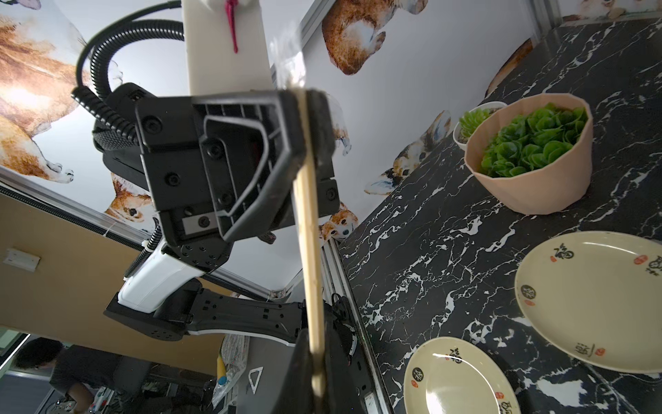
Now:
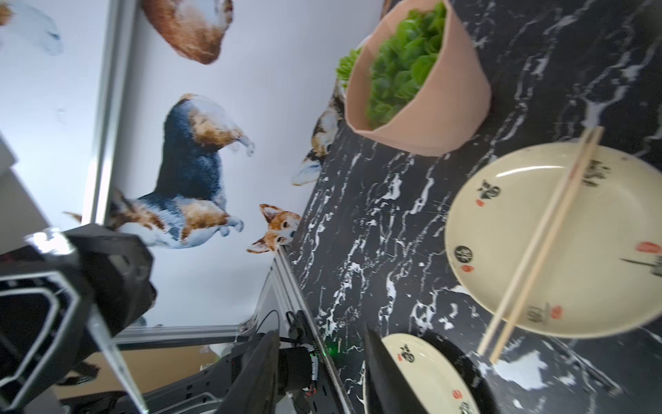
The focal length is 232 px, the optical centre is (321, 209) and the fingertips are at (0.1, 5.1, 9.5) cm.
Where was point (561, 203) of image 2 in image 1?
[624, 278]
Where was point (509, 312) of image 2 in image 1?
[561, 342]
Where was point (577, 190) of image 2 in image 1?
[640, 274]
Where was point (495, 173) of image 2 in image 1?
[575, 241]
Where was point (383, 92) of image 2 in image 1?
[512, 154]
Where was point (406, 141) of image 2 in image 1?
[514, 195]
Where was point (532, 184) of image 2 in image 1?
[603, 258]
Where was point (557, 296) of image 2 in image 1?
[602, 341]
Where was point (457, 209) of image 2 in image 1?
[531, 259]
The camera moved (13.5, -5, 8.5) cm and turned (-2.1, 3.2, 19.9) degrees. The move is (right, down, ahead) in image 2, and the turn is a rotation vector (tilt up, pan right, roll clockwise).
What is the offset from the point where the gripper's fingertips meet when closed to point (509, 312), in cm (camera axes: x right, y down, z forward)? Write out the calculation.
Same point in image 1: (561, 342)
Lens distortion: small
With the camera's turn undone = (561, 342) rotated by (2.1, -3.2, -19.9) degrees = (560, 243)
Disparity in y = 243 - 312 = -69 px
Pixels from centre = 243 - 209 = 34 px
Depth = (focal length * move down - pixels from centre * move ahead) / disparity = (232 * (-5) - 34 * 8.5) / (-69) = (-1160 - 289) / (-69) = -1449 / (-69) = 21.0 cm
Right of the camera: about 17.1 cm
Down from the camera: about 8.7 cm
From the fingertips = (right, down, depth) - fingertips = (17.1, 8.7, 21.0) - (0.1, 5.1, 9.5) = (17.0, 3.6, 11.5) cm
If I closed now, would that point be between the fingertips? no
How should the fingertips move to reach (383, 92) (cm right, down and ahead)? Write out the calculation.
Same point in image 1: (512, 154)
Lens distortion: small
With the camera's turn undone = (512, 154) rotated by (2.1, -3.2, -19.9) degrees = (464, 89)
Disparity in x = 464 - 383 = 81 px
Pixels from centre = 464 - 321 = 143 px
Depth = (focal length * move right - pixels from centre * move ahead) / disparity = (232 * 13.5 - 143 * 8.5) / 81 = (3132 - 1215.5) / 81 = 1916.5 / 81 = 23.7 cm
Right of the camera: about 6.4 cm
Down from the camera: about -11.1 cm
From the fingertips = (right, down, depth) - fingertips = (6.4, -11.1, 23.7) - (0.1, 5.1, 9.5) = (6.3, -16.2, 14.2) cm
If I closed now, would that point be between the fingertips? no
